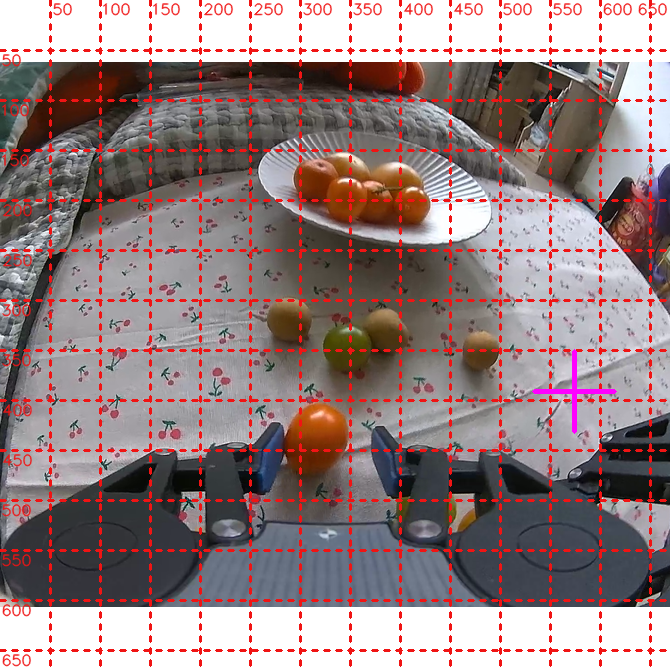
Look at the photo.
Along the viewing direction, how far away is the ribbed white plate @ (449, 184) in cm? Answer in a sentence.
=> The camera is 30.2 cm from the ribbed white plate @ (449, 184).
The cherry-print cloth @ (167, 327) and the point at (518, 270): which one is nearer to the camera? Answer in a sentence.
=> The cherry-print cloth @ (167, 327) is nearer.
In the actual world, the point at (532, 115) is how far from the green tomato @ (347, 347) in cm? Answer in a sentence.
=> It comes to 213.4 cm.
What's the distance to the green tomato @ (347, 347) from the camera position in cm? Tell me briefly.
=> Somewhere near 18.6 cm.
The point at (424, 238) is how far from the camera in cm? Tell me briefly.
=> About 22.8 cm.
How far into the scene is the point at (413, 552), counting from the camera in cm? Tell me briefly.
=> 5.1 cm or so.
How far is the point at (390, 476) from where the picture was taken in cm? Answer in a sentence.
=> It's 9.9 cm away.
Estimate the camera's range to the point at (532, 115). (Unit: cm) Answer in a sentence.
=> It's about 138.5 cm away.
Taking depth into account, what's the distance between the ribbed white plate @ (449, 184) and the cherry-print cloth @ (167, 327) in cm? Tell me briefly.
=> About 29.0 cm, straight-line.
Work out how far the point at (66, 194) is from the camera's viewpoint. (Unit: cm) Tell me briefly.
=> About 22.7 cm from the camera.
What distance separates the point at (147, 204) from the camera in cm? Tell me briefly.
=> Depth: 27.9 cm.
